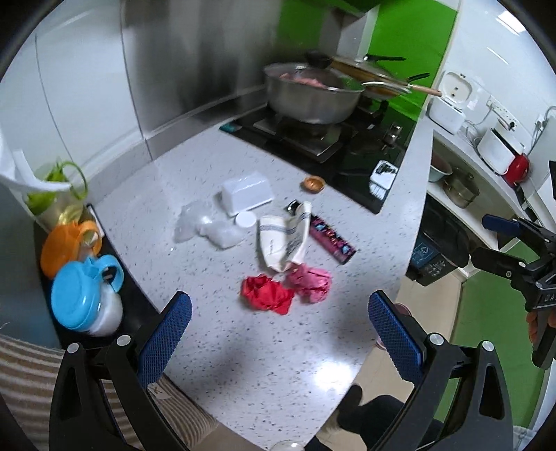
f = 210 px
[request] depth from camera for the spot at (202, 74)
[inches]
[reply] 14.1 inches
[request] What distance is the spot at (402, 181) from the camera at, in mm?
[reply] 442 millimeters
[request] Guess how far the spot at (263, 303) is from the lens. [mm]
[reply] 235 millimeters
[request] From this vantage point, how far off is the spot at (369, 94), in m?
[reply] 0.576 meters
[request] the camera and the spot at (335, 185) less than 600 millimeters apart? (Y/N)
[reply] Y
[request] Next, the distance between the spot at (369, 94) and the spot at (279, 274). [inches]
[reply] 27.0 inches
